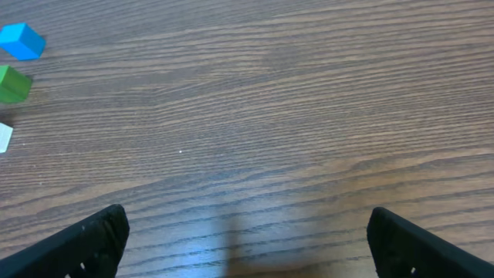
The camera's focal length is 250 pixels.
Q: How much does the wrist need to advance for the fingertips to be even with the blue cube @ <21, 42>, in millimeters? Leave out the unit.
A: 214
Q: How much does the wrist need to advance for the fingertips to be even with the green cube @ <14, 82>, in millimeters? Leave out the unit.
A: 174
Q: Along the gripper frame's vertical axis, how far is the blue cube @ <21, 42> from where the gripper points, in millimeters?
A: 40 up
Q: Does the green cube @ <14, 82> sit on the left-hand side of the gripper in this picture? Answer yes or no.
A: Yes
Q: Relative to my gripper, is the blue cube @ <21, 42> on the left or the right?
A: left
